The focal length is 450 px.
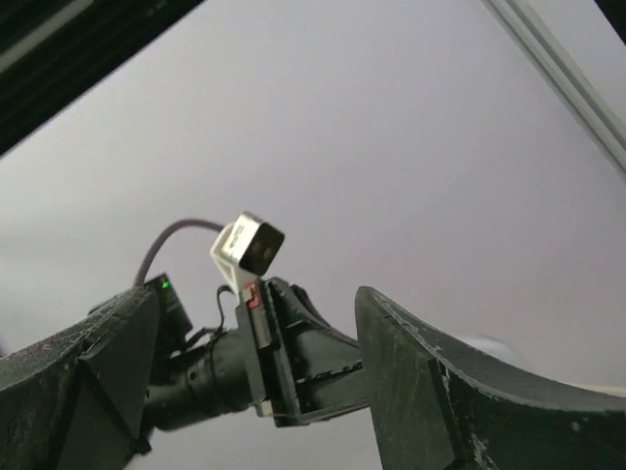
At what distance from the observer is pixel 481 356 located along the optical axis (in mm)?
94

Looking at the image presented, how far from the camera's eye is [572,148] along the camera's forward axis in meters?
0.72

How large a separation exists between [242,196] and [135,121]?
0.21 metres

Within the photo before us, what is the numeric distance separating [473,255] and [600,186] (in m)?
0.22

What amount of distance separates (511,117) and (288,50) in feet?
1.18

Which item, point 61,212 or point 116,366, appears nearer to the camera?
point 116,366

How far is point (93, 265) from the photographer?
68.3 cm

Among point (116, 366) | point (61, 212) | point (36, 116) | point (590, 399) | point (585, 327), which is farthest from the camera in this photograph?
point (36, 116)

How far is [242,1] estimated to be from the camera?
693mm

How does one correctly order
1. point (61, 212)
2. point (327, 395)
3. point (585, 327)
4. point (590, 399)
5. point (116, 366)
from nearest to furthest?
point (590, 399), point (116, 366), point (327, 395), point (61, 212), point (585, 327)

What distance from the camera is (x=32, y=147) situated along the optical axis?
676mm

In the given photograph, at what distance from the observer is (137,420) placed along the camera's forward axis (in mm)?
119

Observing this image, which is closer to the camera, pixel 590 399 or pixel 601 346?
pixel 590 399

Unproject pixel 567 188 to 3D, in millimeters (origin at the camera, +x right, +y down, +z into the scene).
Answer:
(387, -71, 725)

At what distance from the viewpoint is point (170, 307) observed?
1.106 feet

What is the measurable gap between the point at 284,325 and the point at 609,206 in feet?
2.09

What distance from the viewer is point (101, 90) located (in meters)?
0.68

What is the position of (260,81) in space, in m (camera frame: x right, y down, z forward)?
(-0.084, -0.241, 0.695)

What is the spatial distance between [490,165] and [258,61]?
394mm

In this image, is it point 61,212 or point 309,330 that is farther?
point 61,212

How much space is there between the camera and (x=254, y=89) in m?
0.69

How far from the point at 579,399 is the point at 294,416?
0.24m

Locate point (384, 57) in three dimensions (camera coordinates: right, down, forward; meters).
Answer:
(0.109, -0.275, 0.706)
